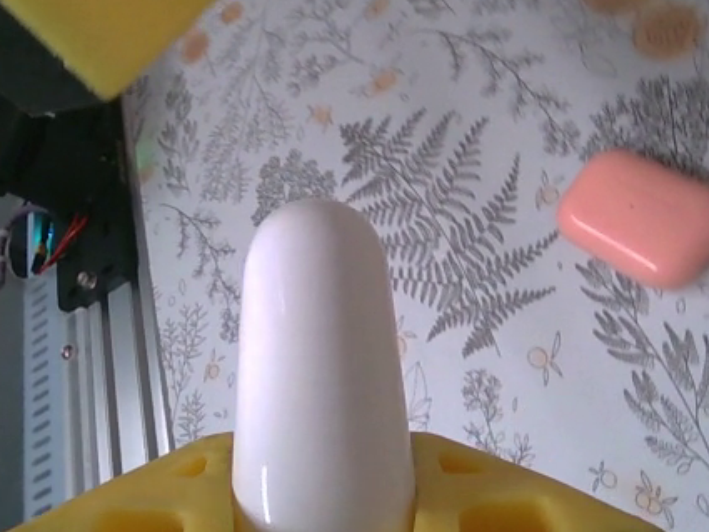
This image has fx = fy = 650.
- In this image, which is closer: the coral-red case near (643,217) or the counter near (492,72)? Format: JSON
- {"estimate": "coral-red case"}
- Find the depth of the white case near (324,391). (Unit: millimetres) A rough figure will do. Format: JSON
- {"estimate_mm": 75}
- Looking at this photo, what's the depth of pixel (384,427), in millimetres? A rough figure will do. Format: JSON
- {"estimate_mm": 76}
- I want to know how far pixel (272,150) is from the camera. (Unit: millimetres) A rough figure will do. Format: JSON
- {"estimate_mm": 401}
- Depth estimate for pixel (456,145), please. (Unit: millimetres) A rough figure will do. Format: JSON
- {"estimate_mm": 333}
